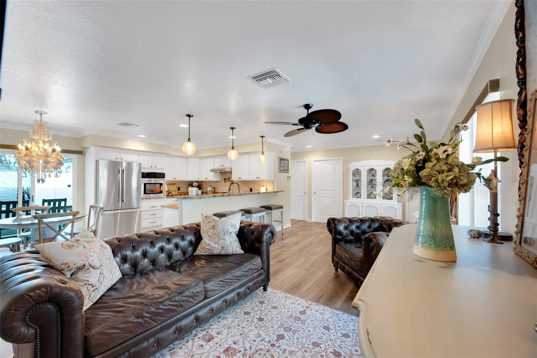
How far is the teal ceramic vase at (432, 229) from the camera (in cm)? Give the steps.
Endpoints: (432, 188), (424, 258)
Real size ≈ 32.0 cm
Size in pixels = sqrt((432 - 424)^2 + (258 - 188)^2) = 70 px
Focal length ≈ 230 px
Distance = focal length * real size / size in pixels = 230 * 32.0 / 70 = 105.1 cm
